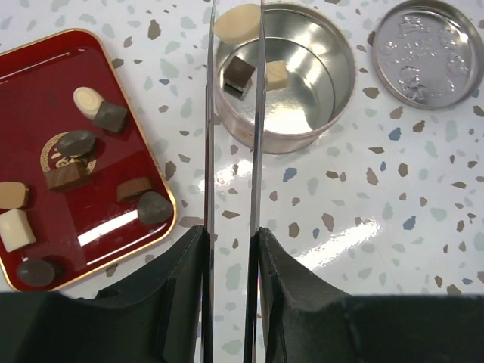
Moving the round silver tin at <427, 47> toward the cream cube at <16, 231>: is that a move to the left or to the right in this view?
left
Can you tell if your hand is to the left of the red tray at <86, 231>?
nope
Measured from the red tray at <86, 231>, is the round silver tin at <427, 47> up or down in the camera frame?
up
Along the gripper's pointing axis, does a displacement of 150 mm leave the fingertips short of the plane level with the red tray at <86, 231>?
nope
